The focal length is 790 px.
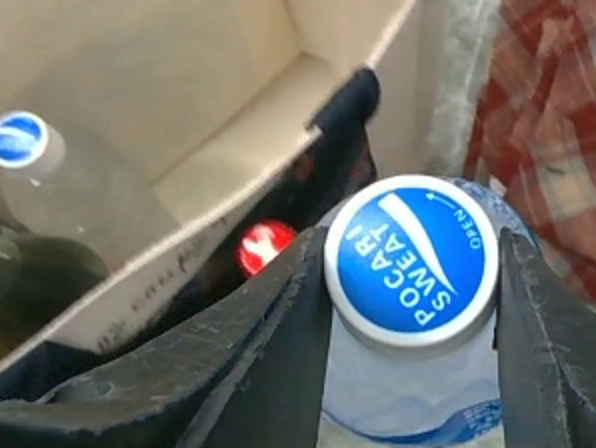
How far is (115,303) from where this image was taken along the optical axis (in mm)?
356

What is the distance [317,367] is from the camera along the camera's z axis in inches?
5.17

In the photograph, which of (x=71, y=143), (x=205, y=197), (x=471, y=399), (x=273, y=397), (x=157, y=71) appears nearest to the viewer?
(x=273, y=397)

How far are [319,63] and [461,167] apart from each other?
142 mm

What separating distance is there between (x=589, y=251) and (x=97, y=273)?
327 millimetres

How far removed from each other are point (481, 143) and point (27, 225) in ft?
1.040

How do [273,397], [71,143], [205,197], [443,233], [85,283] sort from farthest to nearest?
1. [205,197]
2. [71,143]
3. [85,283]
4. [443,233]
5. [273,397]

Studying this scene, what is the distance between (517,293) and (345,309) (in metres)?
0.034

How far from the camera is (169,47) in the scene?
516 mm

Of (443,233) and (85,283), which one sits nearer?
(443,233)

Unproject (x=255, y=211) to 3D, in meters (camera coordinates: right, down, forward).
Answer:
(-0.018, -0.006, 0.367)

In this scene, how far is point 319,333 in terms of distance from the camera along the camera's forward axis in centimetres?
13.3

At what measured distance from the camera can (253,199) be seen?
0.353 metres

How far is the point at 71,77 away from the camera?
501mm

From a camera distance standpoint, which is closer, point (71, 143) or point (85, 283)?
point (85, 283)

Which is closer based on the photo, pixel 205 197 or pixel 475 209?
pixel 475 209

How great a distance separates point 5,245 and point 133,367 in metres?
0.286

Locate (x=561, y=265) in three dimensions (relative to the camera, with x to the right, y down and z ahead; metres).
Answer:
(0.189, 0.030, 0.549)

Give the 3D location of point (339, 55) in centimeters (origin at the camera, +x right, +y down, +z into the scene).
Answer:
(3.0, -12.2, 56.4)

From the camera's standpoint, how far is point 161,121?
1.895 ft

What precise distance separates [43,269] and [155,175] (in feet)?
0.788

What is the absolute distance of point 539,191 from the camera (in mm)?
547

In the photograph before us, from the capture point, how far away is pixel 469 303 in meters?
0.129
